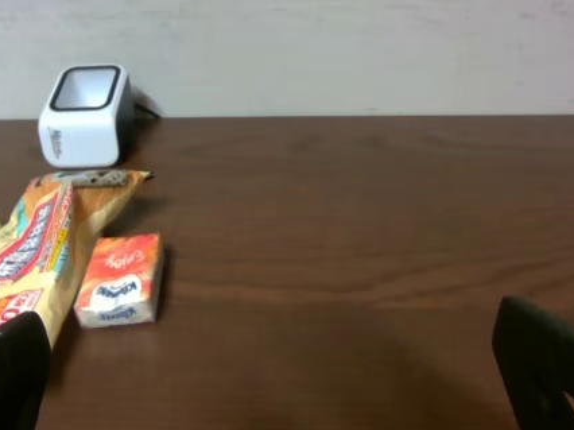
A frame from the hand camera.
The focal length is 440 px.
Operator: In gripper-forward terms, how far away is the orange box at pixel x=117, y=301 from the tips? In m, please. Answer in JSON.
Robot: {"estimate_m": 0.161}
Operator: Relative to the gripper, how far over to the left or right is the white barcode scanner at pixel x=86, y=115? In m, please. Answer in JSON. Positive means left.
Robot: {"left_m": 0.196}
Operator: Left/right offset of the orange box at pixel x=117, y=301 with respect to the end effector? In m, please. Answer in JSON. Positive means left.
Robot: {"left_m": 0.097}
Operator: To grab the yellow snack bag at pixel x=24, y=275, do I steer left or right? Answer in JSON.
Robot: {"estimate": "left"}
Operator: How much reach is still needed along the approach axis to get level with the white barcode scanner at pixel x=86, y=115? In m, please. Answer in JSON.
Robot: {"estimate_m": 0.397}
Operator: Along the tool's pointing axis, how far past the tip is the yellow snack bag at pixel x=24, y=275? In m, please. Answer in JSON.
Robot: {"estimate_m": 0.173}
